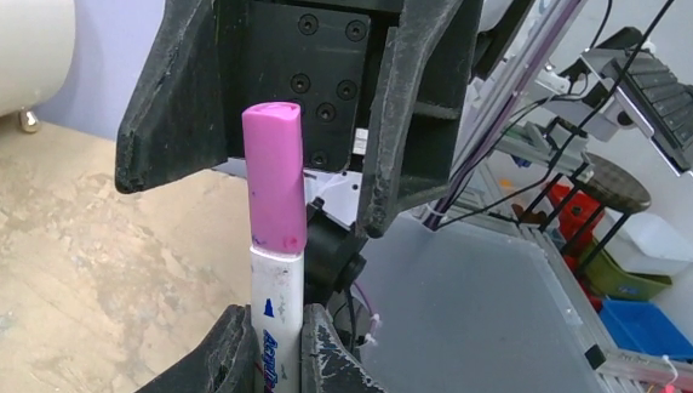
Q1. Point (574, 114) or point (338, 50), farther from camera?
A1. point (574, 114)

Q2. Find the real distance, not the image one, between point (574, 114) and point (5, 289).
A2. ~77.8 cm

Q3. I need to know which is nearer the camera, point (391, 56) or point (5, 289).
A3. point (391, 56)

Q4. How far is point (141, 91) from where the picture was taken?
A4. ~10.2 cm

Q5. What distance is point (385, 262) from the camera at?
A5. ~77.0 cm

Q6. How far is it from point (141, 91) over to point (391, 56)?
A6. ~5.2 cm

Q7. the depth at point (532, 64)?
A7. ~75.8 cm

